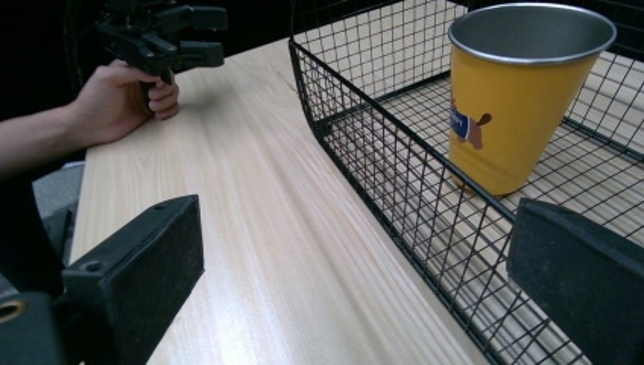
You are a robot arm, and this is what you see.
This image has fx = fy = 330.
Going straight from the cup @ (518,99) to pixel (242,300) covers 21.5 centimetres.
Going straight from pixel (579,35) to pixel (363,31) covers 37.2 centimetres.
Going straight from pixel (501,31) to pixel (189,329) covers 29.8 centimetres.
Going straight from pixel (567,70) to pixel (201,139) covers 33.9 centimetres.
